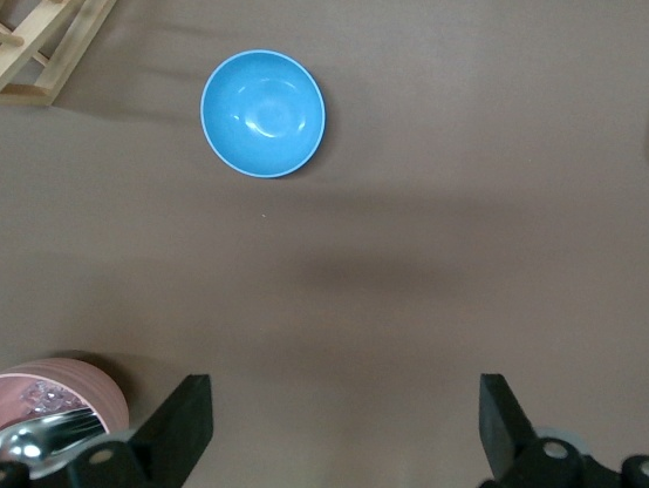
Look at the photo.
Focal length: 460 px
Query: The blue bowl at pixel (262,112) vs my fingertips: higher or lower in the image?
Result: higher
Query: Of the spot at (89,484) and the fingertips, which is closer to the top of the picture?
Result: the fingertips
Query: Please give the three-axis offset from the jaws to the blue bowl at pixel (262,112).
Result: 12.3 centimetres left, 14.5 centimetres up and 37.9 centimetres forward
